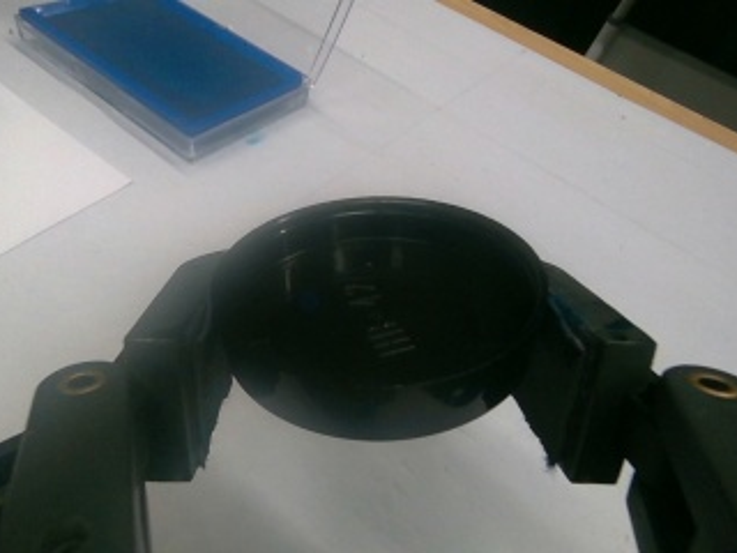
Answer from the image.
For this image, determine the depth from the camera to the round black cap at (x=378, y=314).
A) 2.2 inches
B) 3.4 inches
B) 3.4 inches
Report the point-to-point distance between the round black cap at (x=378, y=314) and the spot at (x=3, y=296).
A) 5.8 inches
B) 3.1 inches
A) 5.8 inches
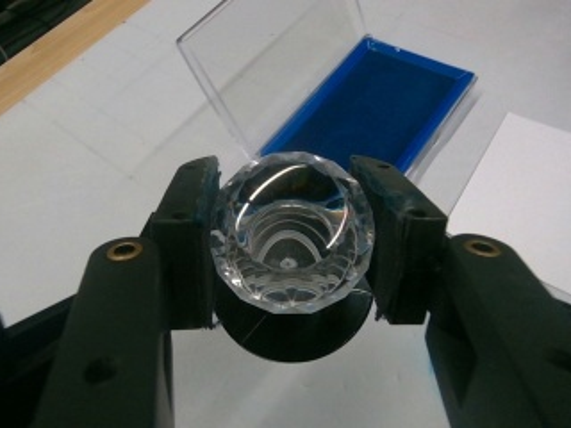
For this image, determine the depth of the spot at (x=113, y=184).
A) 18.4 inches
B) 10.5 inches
B) 10.5 inches
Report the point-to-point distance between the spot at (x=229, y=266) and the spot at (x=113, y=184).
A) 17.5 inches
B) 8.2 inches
B) 8.2 inches
